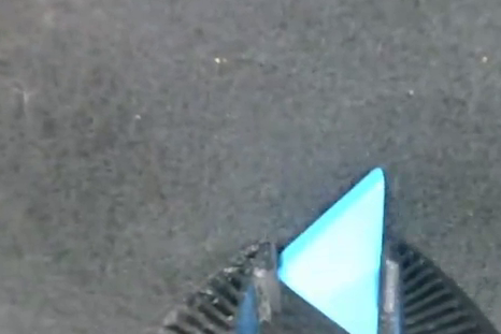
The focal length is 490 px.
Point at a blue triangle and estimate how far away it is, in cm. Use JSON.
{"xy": [331, 263], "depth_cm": 11.3}
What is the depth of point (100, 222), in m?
0.117
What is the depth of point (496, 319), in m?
0.139
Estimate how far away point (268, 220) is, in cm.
11.9
